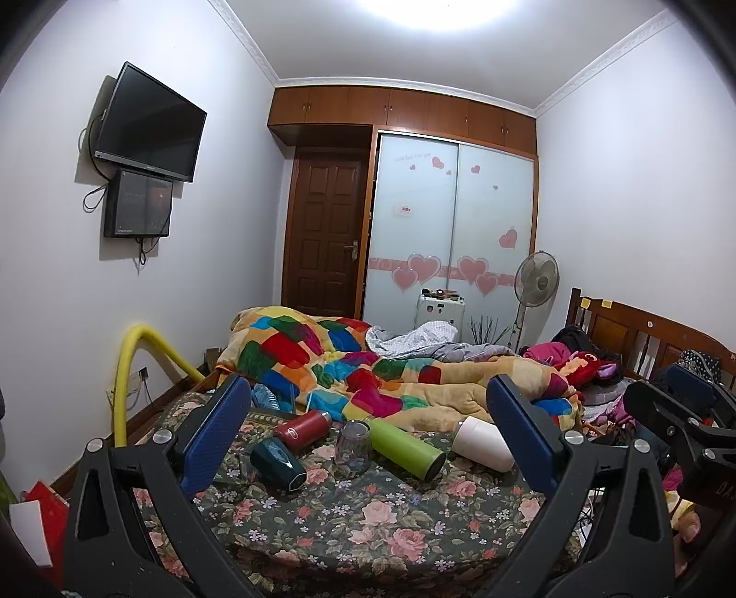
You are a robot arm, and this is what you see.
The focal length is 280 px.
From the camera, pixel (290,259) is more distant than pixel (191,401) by 2.4 m.
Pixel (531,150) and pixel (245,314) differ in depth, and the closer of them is pixel (245,314).
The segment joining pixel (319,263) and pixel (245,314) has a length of 1.9 m.
